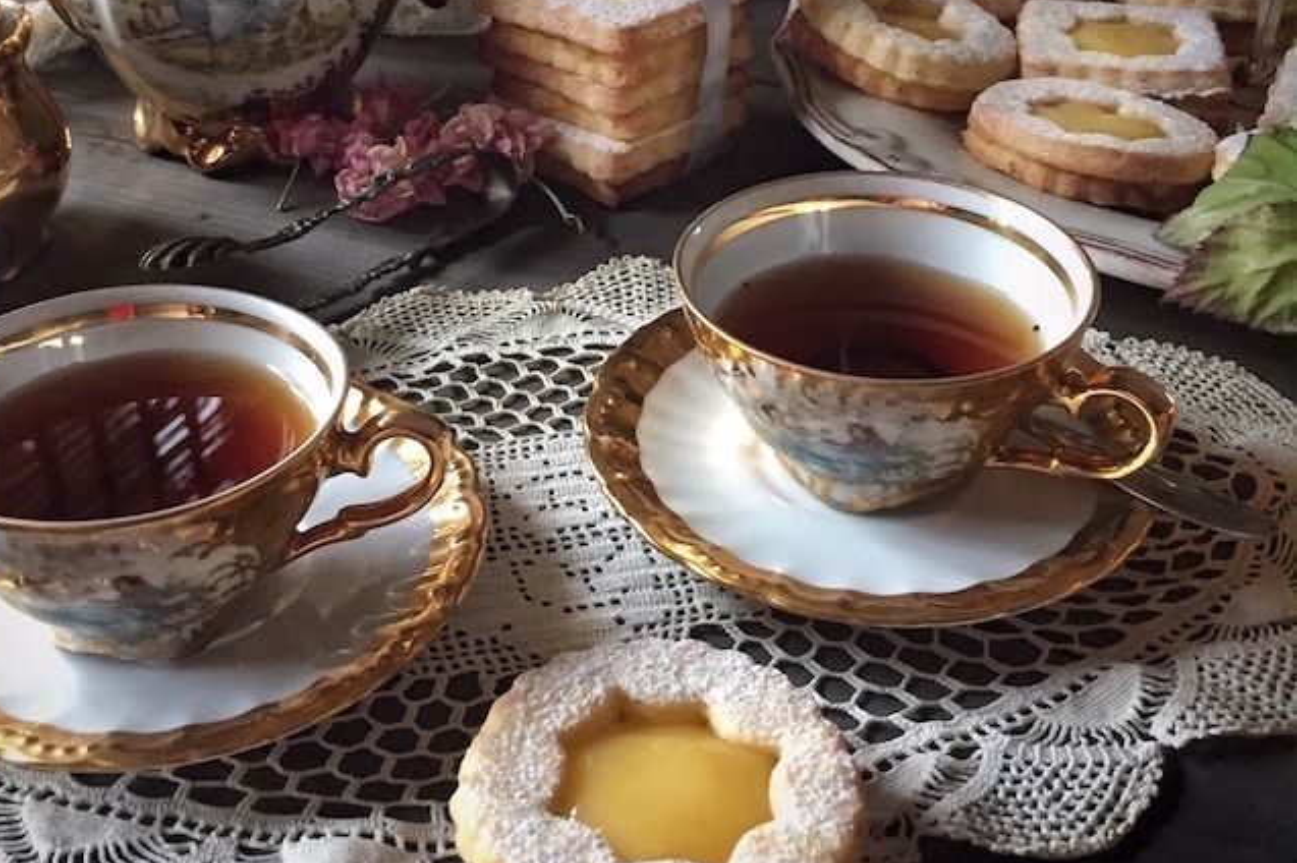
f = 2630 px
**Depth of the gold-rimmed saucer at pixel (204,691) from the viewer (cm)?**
58.6cm

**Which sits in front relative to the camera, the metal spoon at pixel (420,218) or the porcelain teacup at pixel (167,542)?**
The porcelain teacup

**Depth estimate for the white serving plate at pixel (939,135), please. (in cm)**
79.0cm

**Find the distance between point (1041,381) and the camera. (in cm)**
60.8cm

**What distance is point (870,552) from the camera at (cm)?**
61.6cm

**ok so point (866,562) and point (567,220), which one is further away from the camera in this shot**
Point (567,220)

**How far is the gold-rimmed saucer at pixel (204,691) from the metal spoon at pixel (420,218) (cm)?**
23.1cm

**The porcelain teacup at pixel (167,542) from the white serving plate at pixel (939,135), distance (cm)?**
31.1cm

